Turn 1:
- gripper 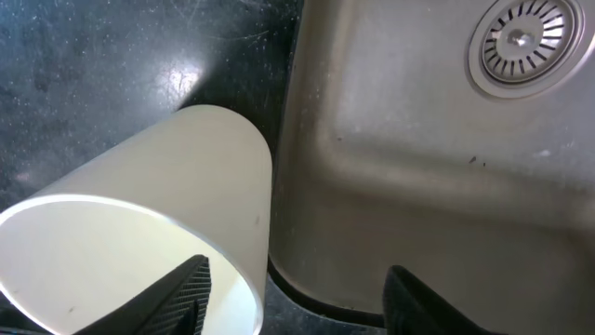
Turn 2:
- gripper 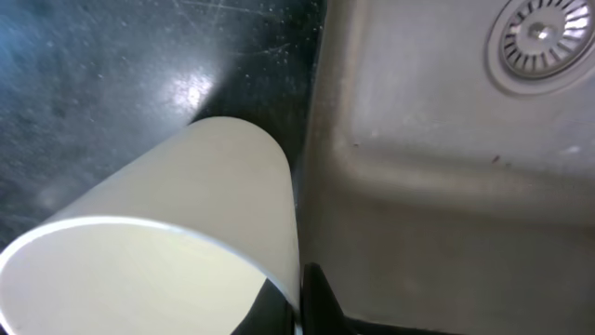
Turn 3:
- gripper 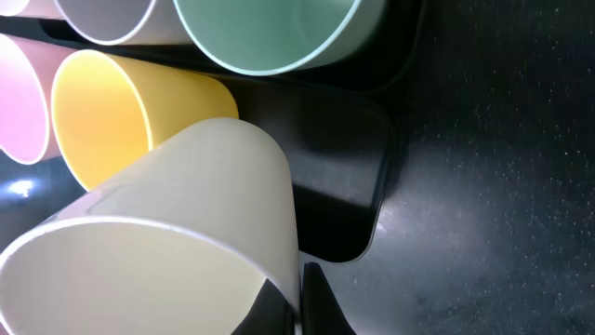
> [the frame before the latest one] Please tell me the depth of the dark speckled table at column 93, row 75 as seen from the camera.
The depth is 131 mm.
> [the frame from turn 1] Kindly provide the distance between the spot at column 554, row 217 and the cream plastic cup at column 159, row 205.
Straight line: 473 mm.
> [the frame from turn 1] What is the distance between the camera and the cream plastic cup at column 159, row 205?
That's 67 mm.
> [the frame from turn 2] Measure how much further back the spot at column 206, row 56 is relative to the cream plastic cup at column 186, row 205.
Approximately 55 mm.
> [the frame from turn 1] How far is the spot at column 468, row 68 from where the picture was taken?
Estimated at 305 mm.
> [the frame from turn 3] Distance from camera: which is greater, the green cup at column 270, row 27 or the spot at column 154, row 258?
The green cup at column 270, row 27 is the more distant one.
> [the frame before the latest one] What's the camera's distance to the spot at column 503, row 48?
Roughly 285 mm.
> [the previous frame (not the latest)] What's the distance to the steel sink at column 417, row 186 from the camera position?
Depth: 351 mm.
